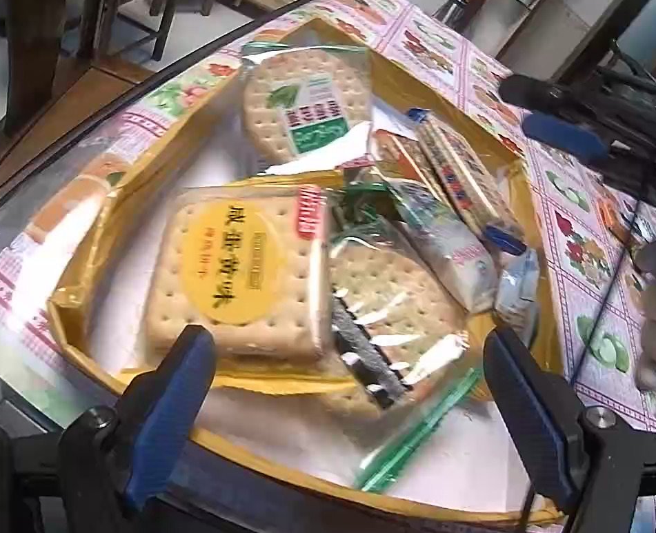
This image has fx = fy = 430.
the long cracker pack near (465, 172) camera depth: 10.3 in.
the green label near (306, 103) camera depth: 8.2 in.
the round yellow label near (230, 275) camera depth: 5.8 in.
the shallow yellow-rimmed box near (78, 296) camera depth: 4.2 in.
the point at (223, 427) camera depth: 5.8 in.
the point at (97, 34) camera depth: 22.8 in.
